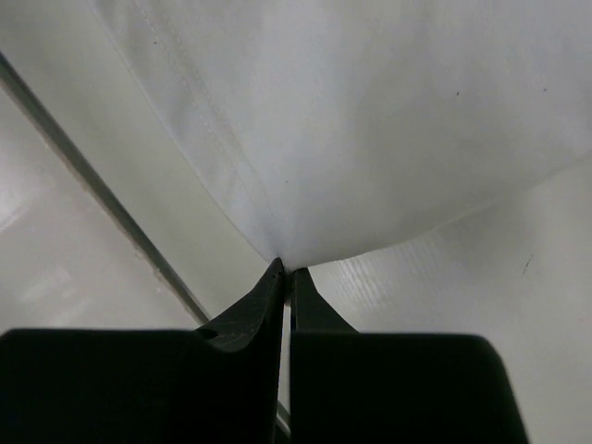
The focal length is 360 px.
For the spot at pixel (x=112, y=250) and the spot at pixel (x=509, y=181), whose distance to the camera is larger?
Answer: spot at pixel (x=112, y=250)
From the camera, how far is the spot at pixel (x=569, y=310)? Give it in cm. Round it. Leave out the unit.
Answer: 24
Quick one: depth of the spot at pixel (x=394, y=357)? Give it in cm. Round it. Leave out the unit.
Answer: 3
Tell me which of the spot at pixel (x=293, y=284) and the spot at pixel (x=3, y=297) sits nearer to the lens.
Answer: spot at pixel (x=293, y=284)
